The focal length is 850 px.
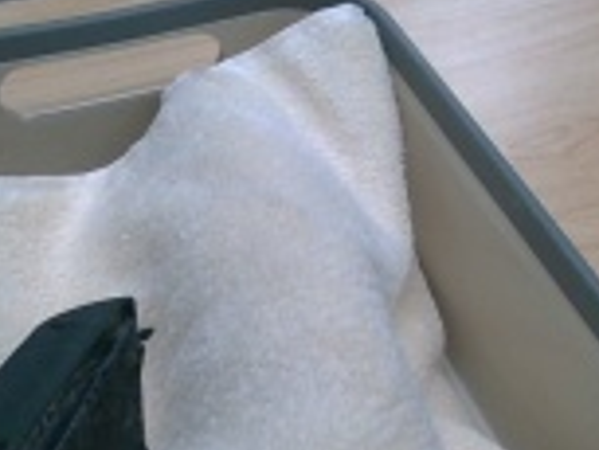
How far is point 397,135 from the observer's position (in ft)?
0.982

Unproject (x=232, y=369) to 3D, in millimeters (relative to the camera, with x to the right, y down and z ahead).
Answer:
(-15, 33, 190)

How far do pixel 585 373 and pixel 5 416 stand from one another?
20.3 cm

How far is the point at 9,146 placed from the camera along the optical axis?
1.062 ft

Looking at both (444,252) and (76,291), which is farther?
(444,252)

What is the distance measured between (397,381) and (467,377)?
4.94 inches

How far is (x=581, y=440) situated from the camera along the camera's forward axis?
248 mm

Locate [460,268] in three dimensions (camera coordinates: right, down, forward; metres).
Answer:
(0.056, 0.015, 0.295)

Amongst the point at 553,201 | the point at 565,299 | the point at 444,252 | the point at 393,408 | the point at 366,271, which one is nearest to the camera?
the point at 393,408

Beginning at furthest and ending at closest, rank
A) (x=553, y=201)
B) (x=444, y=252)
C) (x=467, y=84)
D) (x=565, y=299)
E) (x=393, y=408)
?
1. (x=467, y=84)
2. (x=553, y=201)
3. (x=444, y=252)
4. (x=565, y=299)
5. (x=393, y=408)

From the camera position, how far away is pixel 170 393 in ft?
0.671

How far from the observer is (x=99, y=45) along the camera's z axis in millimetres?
312

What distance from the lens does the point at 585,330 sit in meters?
0.239

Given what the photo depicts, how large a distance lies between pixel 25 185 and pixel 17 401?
202mm

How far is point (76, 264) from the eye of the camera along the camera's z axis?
0.259 meters

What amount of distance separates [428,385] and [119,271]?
0.122m

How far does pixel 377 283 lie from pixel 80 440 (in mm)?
145

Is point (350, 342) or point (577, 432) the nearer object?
point (350, 342)

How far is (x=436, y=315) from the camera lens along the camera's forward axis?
0.299 m

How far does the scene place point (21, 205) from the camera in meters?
0.261

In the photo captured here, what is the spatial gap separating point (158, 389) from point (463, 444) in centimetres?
8.6

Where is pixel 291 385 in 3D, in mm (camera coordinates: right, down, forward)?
(-2, 35, 183)

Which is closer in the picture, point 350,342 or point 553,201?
point 350,342
